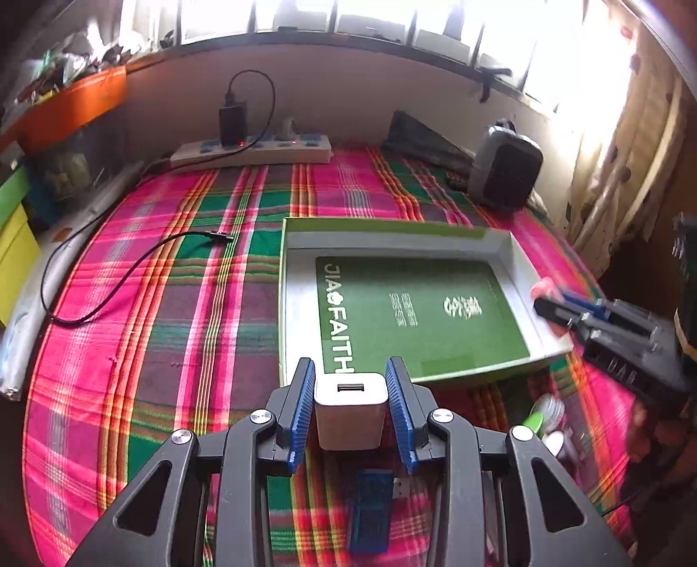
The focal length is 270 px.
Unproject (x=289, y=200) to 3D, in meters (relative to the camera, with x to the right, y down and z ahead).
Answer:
(-0.068, -0.110, 0.292)

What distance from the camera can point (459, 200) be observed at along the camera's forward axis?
374mm

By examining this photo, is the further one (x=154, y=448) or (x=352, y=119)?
(x=352, y=119)

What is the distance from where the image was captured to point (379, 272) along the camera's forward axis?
9.42 inches

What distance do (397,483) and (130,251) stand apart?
32.1 cm

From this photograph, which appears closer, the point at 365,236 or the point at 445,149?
the point at 365,236

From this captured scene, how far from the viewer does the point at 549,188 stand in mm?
507

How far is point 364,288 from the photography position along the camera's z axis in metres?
0.225

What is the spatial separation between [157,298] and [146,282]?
0.028 metres

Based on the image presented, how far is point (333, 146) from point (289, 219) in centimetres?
29.4

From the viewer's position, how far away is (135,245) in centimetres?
22.2

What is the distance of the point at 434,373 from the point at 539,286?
11.0cm

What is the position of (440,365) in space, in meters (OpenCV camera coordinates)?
(0.069, 0.052, 0.189)

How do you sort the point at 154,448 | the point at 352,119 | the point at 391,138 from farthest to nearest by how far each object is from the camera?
1. the point at 391,138
2. the point at 352,119
3. the point at 154,448

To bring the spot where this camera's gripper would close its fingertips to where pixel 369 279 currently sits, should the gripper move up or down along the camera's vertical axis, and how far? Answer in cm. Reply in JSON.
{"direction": "up", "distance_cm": 4.9}

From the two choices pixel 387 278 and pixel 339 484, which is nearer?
pixel 339 484

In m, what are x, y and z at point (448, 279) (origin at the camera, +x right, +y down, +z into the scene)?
(0.097, -0.016, 0.247)

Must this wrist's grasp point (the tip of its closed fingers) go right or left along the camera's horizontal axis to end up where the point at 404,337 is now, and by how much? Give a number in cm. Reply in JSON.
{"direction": "right", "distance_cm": 4.3}

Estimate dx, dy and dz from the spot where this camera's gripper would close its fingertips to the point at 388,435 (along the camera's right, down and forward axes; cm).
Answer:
(2.6, 5.3, 2.3)

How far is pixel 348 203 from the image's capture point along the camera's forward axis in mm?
307

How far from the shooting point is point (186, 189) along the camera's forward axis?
29.9 cm

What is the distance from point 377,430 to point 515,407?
13.5cm

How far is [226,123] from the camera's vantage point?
1.022ft

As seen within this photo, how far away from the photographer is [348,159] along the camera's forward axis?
40.4 centimetres

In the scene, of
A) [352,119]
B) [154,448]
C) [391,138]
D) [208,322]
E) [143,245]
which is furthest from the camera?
[391,138]

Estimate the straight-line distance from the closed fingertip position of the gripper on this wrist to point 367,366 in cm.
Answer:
5.4

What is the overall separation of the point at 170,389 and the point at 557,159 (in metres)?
0.879
